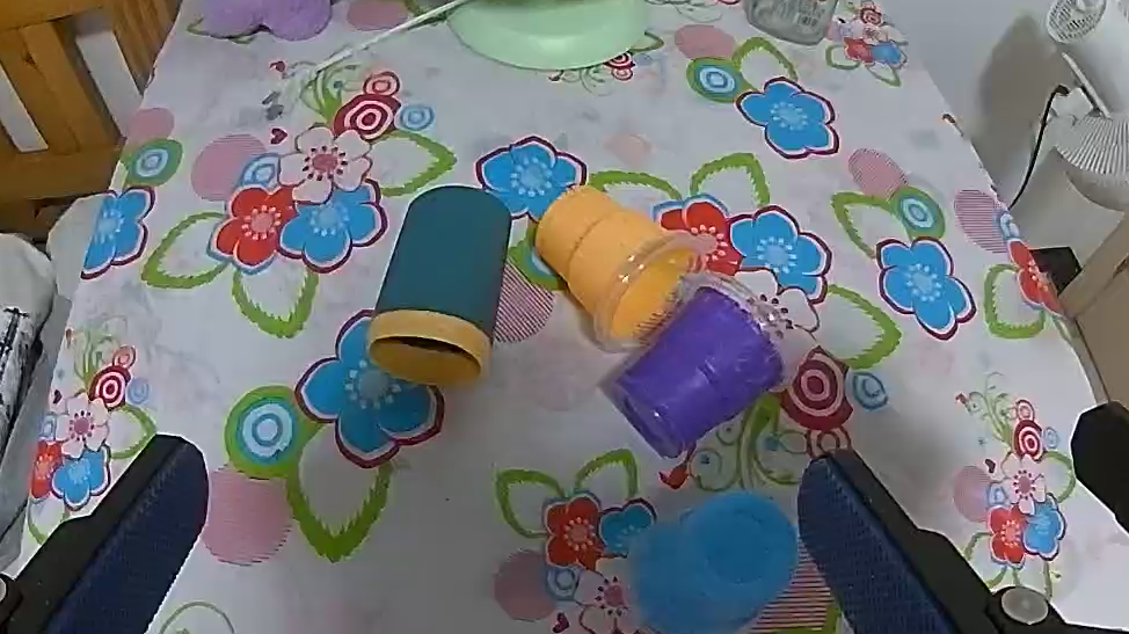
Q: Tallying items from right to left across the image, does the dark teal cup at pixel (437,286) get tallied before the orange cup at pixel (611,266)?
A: no
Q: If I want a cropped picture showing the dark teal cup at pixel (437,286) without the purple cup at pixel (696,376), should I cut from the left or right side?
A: right
